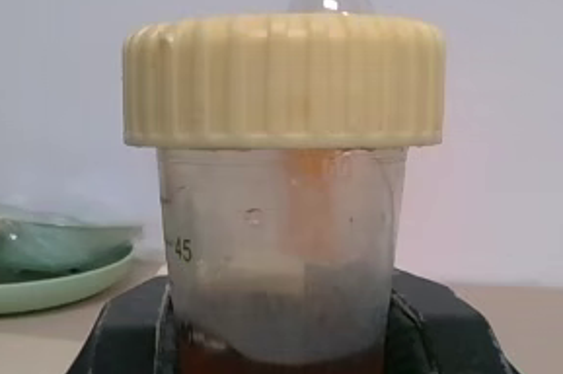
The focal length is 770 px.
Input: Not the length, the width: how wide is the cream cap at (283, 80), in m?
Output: Approximately 0.012 m.
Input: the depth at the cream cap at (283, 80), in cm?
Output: Approximately 6.9 cm.
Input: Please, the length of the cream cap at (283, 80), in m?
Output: Approximately 0.032 m.
